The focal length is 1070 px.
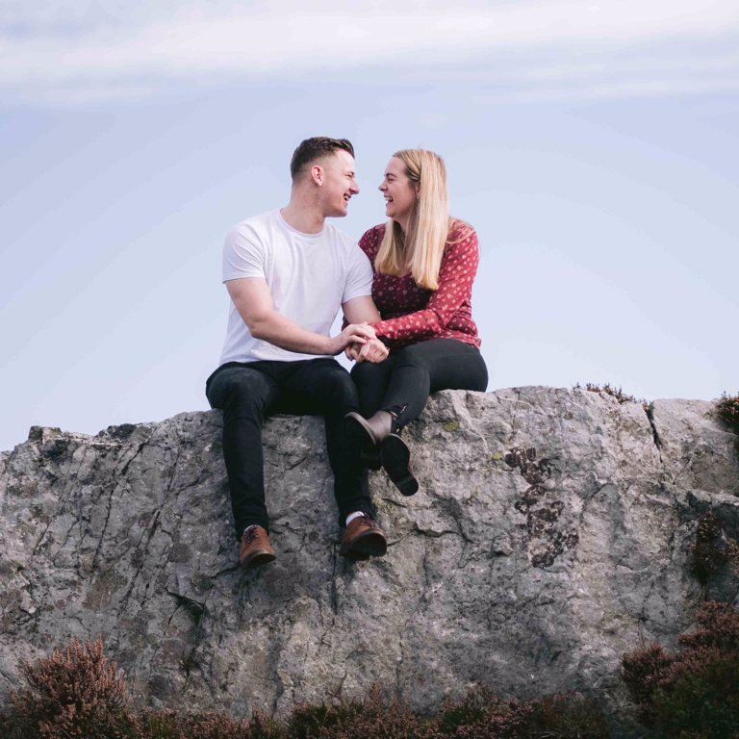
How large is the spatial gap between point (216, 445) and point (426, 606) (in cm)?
222

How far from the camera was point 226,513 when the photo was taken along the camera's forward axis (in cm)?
893

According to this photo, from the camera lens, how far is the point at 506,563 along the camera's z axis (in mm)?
8711

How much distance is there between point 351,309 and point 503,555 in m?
2.42

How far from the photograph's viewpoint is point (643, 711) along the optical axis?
7871 millimetres

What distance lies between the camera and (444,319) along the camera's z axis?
898cm

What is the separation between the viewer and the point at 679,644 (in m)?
8.53

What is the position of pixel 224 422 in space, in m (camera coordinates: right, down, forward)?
(-1.16, 0.43, 8.57)

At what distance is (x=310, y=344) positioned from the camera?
8648 millimetres

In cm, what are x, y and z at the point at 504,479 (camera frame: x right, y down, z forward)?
(113, 92, 901)

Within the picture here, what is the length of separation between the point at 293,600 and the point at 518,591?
1811 millimetres

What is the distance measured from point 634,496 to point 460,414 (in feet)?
5.42

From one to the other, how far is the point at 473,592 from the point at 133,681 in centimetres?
283

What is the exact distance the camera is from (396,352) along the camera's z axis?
894 cm

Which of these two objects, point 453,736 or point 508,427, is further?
point 508,427

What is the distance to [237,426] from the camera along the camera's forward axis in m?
8.41

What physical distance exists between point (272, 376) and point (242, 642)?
215 centimetres

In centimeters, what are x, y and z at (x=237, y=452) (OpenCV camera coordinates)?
(-103, 65, 836)

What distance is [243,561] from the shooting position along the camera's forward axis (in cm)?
819
